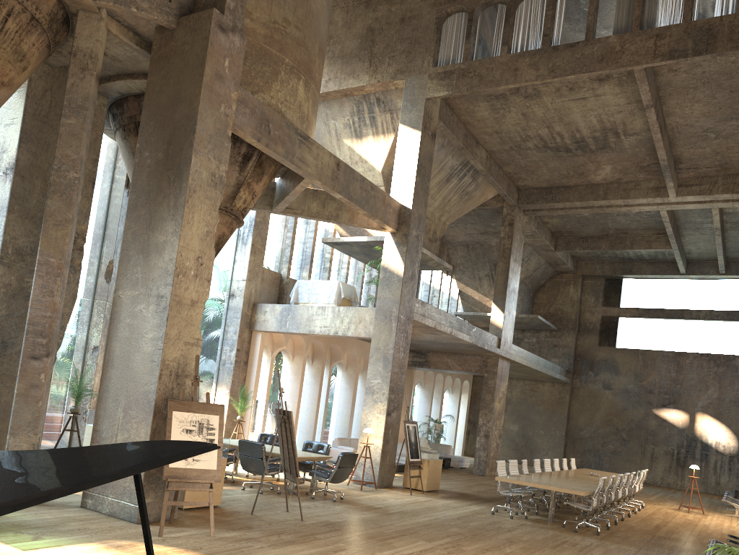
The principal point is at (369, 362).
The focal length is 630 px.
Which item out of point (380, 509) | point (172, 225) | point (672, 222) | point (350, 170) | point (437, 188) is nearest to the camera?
point (172, 225)

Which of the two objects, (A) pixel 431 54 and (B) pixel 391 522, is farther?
(A) pixel 431 54

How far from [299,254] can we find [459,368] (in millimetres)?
38397

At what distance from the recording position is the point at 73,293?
10.5 meters

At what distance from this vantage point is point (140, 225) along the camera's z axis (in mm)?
8215

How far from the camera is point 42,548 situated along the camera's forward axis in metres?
6.08

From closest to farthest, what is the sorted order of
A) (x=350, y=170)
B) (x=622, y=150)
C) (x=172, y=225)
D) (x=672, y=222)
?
(x=172, y=225) → (x=350, y=170) → (x=622, y=150) → (x=672, y=222)

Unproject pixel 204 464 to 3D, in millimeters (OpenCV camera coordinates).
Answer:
(-1972, 1206, 7586)

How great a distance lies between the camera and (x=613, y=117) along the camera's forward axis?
15.3 meters

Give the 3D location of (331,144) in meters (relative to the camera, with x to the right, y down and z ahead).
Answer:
(-1.01, -5.80, 16.86)

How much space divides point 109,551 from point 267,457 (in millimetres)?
6563

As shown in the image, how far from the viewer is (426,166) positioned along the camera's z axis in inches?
576

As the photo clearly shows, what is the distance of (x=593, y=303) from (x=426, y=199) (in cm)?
1620

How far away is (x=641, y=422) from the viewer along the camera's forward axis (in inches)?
1053

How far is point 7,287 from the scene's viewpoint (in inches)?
377

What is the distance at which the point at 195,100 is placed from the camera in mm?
7974

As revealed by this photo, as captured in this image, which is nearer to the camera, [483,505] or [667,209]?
[483,505]

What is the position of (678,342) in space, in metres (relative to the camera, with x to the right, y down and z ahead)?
(25.50, -1.69, 52.41)

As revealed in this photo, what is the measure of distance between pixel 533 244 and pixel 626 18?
12541mm

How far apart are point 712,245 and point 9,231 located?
23385mm

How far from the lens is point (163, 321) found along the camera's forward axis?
7779 millimetres

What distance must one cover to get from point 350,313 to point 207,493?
7.02 m

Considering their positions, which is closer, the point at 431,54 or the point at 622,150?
the point at 431,54
